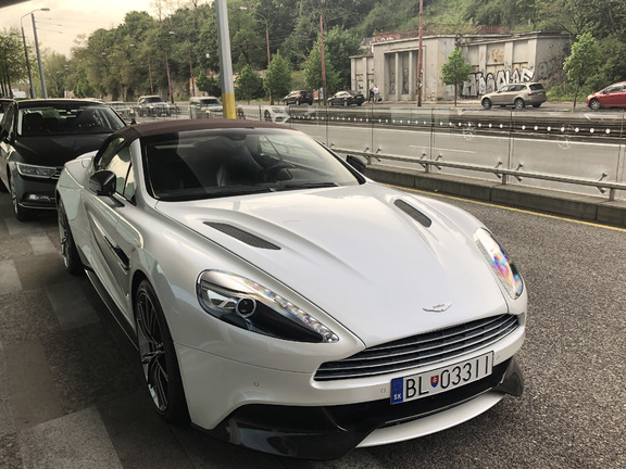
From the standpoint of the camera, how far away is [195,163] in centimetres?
373

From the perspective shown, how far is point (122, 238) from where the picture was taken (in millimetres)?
3288

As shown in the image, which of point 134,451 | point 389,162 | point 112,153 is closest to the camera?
point 134,451

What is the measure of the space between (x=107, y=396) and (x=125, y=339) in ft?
2.65

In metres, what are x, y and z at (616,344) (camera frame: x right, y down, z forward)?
(2.02, 0.74, 3.75)

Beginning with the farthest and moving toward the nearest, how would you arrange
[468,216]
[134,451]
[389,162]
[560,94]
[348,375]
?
[560,94] → [389,162] → [468,216] → [134,451] → [348,375]

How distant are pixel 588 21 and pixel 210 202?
64.6 meters

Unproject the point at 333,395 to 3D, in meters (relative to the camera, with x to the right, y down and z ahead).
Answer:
(0.08, 0.62, 2.14)

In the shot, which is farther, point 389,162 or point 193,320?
point 389,162

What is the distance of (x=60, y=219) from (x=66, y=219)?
1.28ft

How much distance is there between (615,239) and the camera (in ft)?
21.3

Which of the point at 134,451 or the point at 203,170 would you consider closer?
the point at 134,451

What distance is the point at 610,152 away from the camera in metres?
7.98

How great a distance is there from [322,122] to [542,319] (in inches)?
460

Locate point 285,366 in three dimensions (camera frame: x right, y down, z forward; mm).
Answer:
(-107, 509, 2155)

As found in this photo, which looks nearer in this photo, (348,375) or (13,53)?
(348,375)

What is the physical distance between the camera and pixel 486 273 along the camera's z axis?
2719mm

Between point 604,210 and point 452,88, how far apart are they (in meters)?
55.1

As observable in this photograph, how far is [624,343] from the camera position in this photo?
377 centimetres

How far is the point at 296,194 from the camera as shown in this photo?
3.49 meters

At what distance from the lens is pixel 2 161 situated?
8602mm

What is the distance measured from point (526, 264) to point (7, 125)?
809cm

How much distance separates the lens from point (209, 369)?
7.60 feet
